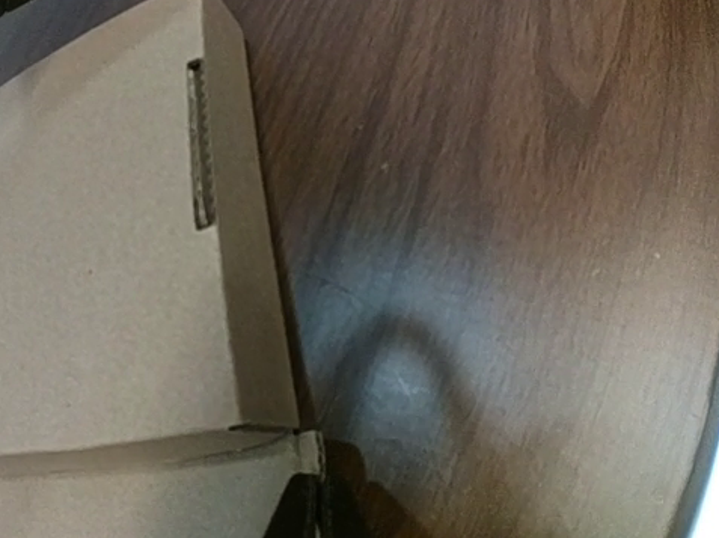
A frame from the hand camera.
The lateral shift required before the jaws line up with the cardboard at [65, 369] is 2 inches to the left.
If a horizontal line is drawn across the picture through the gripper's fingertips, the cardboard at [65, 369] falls above it.
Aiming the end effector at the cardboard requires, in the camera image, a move up.
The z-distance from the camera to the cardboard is 3 inches.
